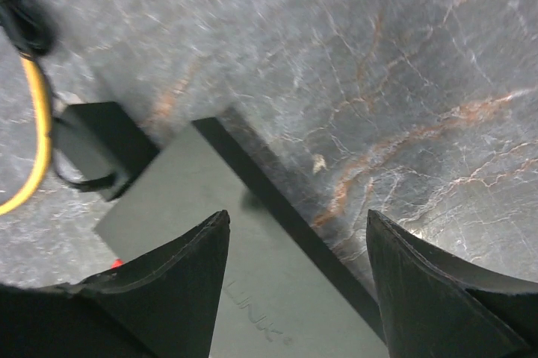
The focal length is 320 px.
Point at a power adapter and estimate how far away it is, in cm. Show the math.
Pixel: (98, 137)
Edges: (62, 113), (131, 182)
Span in pixels = sqrt((131 - 62)**2 + (182 - 113)**2) = 98 px
Actual span ~ 4.9 cm
Distance = focal length * actual span / span in pixels = 320 * 4.9 / 98 = 16.0 cm
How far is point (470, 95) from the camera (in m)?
0.15
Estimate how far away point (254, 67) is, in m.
0.17
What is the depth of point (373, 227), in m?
0.13
